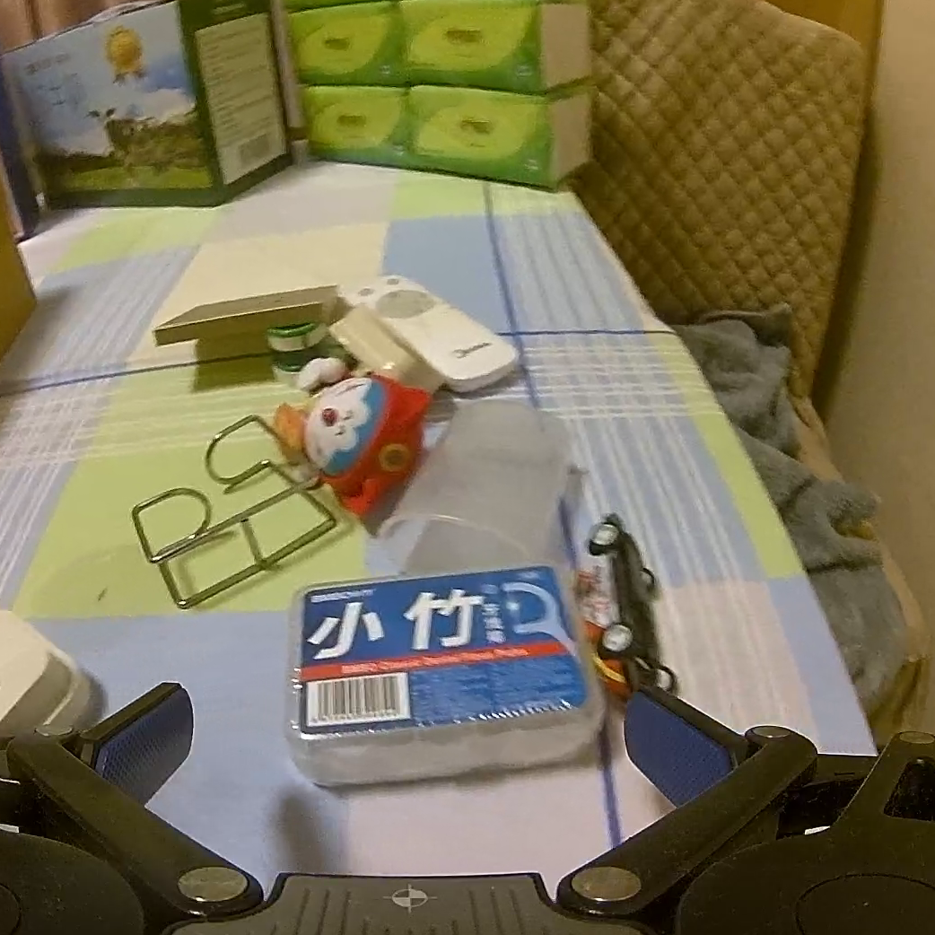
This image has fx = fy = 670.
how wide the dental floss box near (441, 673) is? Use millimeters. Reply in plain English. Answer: The dental floss box near (441, 673) is roughly 81 mm across.
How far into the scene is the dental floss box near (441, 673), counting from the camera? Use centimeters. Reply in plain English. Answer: From the viewpoint of this photo, the dental floss box near (441, 673) is 17.4 cm away.
